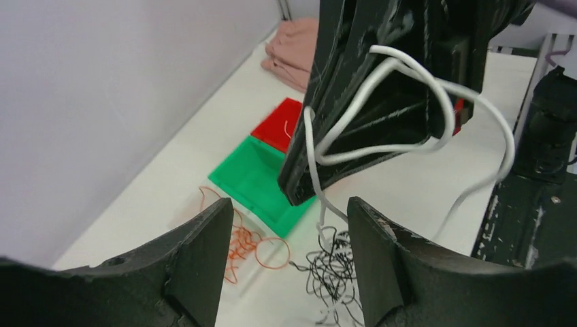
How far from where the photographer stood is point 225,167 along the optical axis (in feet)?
1.849

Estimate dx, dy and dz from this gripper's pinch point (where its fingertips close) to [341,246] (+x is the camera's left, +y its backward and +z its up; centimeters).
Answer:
(-8.5, -35.0, -12.0)

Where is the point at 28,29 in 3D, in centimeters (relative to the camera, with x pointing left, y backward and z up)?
(44.8, -49.4, 22.8)

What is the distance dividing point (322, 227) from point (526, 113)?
451 mm

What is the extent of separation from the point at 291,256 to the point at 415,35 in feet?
1.464

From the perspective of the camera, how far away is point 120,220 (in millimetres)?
649

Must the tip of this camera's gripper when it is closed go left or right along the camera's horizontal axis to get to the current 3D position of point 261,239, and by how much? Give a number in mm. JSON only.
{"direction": "left", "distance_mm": 51}

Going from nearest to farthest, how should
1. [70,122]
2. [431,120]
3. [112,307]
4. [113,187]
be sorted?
[112,307] < [431,120] < [70,122] < [113,187]

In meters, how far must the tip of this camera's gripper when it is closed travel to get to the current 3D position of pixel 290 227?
0.372

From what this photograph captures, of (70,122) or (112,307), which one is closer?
(112,307)

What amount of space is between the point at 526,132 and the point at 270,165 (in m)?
0.476

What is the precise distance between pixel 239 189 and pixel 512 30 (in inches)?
29.01

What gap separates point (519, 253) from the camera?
16.85 inches

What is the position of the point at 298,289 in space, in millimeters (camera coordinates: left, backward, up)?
(-8, -476, -202)

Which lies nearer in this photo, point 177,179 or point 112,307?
point 112,307

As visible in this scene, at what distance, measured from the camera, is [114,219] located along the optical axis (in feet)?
2.146

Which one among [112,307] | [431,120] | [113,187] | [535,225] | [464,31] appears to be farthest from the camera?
[113,187]

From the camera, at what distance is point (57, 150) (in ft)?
1.907

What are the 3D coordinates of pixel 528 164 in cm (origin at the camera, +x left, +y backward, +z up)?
(-39.8, -49.3, 0.0)

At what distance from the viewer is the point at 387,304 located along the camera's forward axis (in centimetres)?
8.5

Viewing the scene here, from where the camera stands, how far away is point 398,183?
1.772ft

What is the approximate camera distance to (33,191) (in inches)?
22.47

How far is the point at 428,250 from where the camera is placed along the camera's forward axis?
0.080 meters

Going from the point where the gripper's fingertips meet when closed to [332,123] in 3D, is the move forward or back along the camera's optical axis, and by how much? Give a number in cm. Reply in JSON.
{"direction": "back", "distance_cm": 1.8}

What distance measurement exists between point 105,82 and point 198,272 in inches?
26.45

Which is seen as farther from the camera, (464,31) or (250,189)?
(250,189)

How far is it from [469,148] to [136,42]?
2.373 ft
